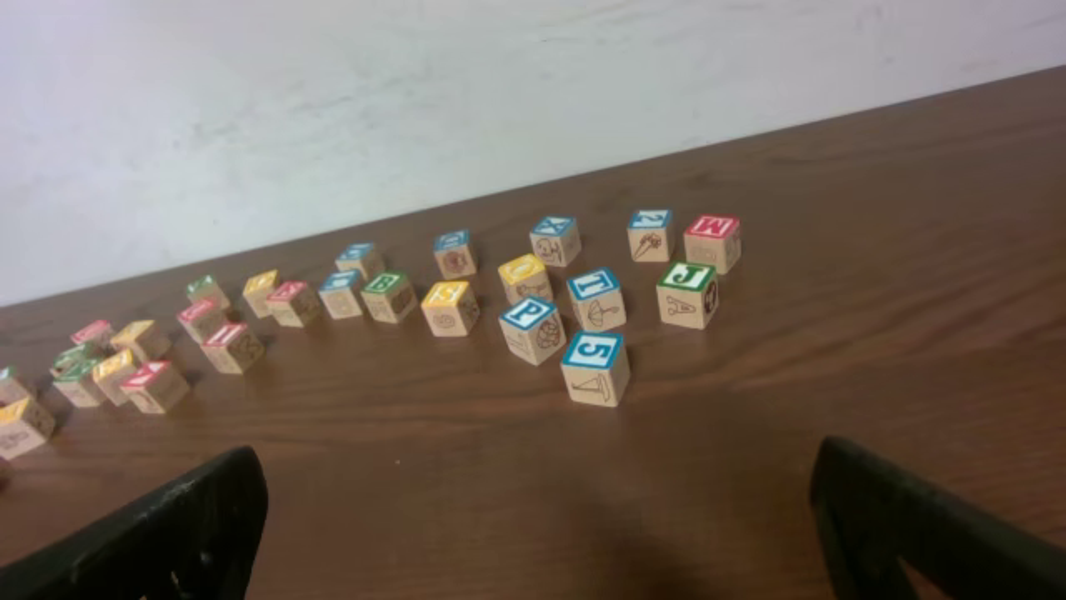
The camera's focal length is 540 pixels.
object width the block at (x=597, y=359) (mm) = 39
range to the red-rimmed cube at (x=157, y=389) (mm) = 415
